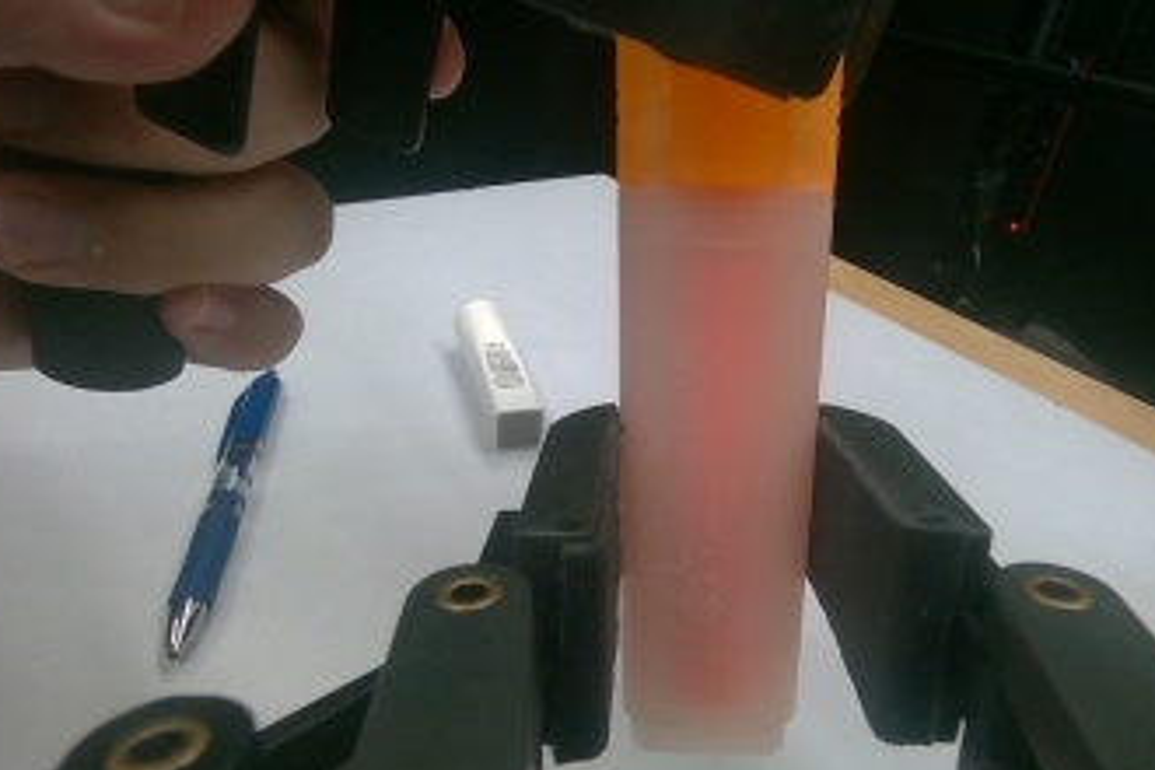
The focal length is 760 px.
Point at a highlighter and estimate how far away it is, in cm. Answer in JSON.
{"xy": [729, 148], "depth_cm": 7.9}
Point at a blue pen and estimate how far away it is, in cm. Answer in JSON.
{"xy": [194, 596], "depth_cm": 21.6}
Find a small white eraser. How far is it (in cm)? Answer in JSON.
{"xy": [505, 397], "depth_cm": 30.2}
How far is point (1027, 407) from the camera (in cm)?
38.6
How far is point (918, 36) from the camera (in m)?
1.154
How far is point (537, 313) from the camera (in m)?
0.411
